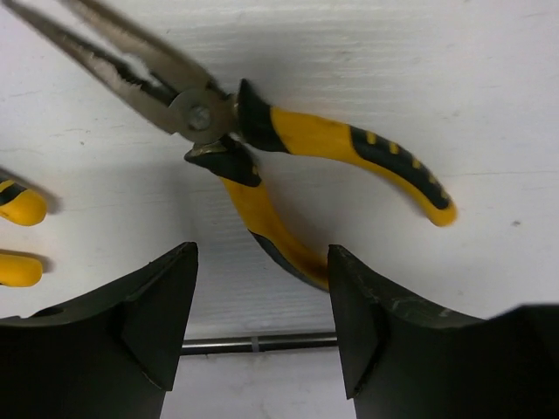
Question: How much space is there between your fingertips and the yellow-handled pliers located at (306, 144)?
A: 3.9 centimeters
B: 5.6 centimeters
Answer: B: 5.6 centimeters

